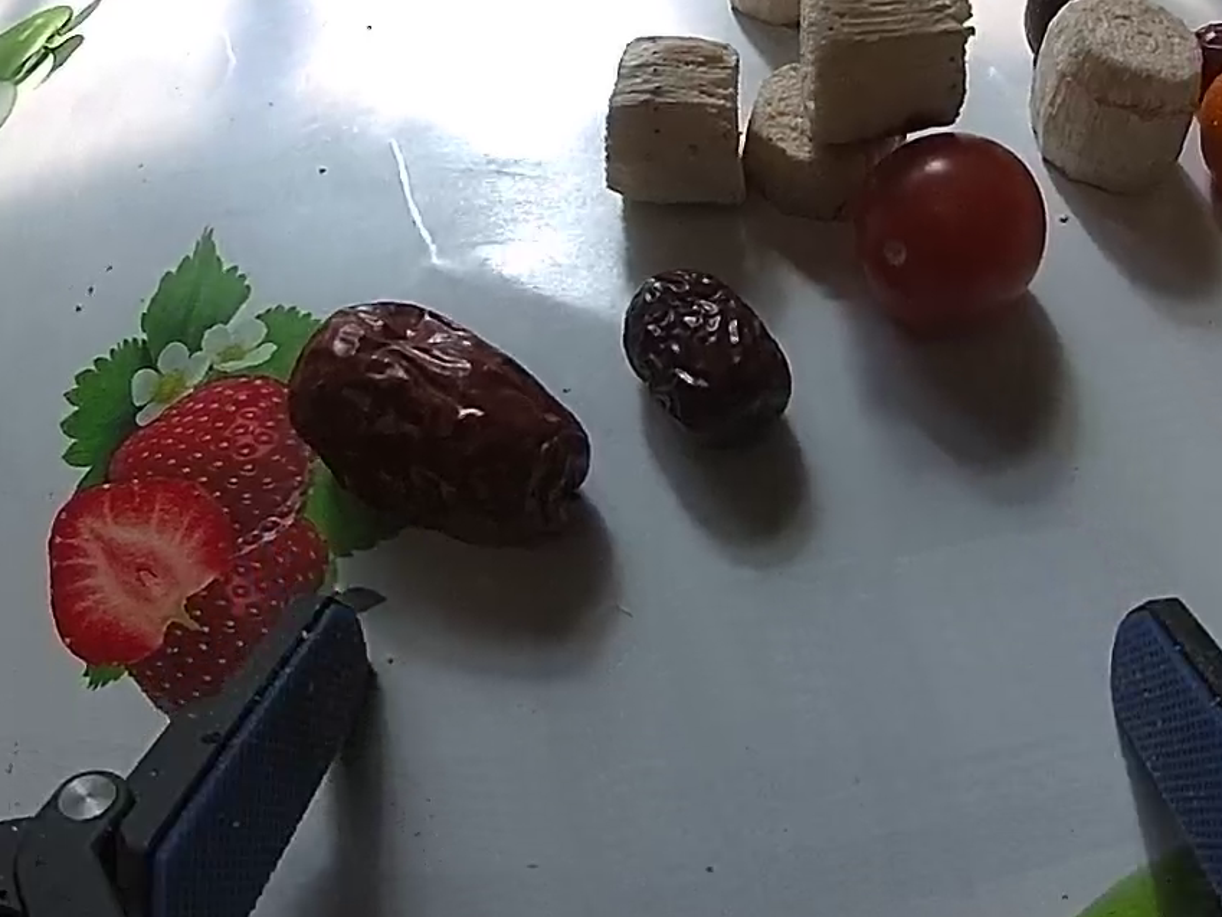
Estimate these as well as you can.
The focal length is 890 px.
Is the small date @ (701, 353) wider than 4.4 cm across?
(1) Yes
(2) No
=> (2) No
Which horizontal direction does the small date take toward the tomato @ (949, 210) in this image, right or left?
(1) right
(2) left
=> (1) right
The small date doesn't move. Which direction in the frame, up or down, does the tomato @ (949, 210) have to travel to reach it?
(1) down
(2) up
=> (1) down
